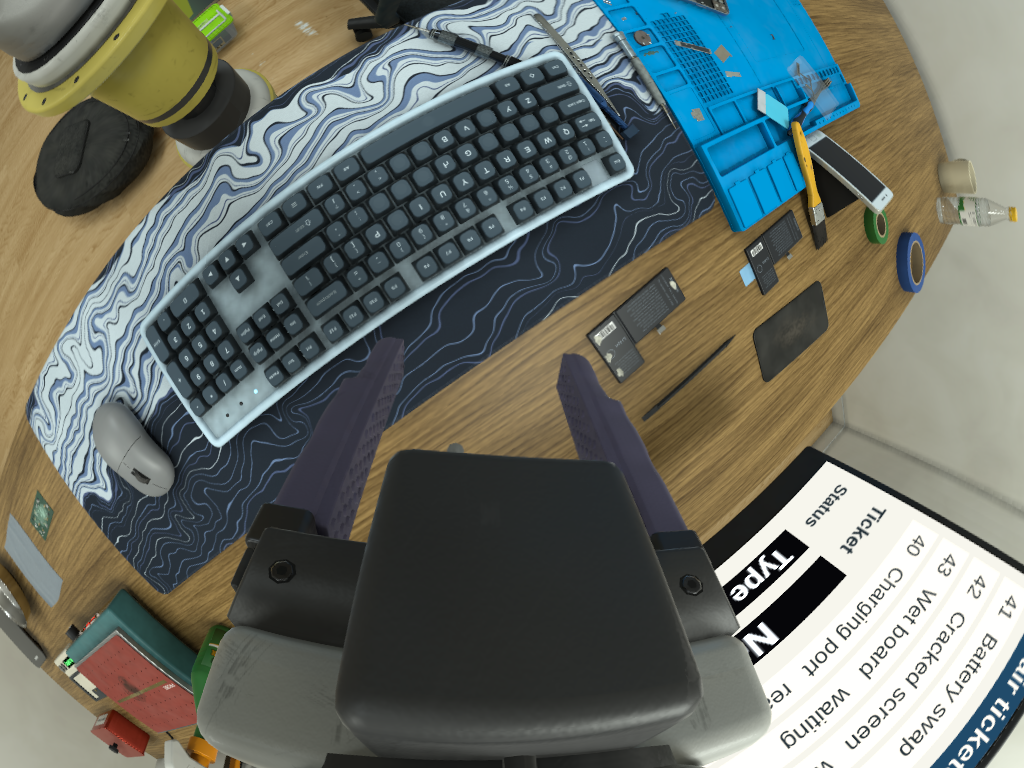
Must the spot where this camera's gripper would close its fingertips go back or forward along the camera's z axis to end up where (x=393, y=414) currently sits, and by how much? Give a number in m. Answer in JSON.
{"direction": "forward", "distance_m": 0.164}

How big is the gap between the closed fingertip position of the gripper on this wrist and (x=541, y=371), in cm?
19.1

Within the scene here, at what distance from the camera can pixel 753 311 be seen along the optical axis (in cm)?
39.3

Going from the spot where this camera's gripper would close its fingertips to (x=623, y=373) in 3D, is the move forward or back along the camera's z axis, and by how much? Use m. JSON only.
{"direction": "forward", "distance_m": 0.200}

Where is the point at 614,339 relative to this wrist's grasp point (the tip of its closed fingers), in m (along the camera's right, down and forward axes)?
(0.106, -0.032, 0.190)

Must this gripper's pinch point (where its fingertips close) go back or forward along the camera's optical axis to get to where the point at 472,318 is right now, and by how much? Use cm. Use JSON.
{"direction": "forward", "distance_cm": 15.9}

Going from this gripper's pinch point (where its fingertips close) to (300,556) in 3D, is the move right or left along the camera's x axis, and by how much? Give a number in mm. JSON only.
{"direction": "left", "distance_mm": 21}

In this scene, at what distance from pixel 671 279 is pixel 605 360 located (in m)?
0.10

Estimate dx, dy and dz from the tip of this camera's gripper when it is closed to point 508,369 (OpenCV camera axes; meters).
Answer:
(0.009, -0.004, 0.179)

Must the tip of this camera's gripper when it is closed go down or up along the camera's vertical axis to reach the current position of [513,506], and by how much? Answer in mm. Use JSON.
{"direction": "down", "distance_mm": 22}

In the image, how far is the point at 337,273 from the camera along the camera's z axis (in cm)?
27.2

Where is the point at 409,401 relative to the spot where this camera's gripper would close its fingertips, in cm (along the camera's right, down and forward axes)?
(-7.4, 2.4, 16.4)

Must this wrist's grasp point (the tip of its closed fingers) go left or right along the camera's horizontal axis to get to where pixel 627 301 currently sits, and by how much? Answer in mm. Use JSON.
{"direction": "right", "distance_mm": 118}

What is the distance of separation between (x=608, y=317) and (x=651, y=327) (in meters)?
0.05

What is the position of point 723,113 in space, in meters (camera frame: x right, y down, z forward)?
(0.229, -0.294, 0.323)

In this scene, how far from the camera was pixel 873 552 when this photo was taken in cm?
19.1

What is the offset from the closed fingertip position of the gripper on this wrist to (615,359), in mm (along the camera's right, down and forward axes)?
(108, -14, 195)

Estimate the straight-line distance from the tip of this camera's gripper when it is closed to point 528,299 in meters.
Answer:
0.18

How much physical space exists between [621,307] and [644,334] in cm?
3.6

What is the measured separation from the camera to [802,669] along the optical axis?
0.17m
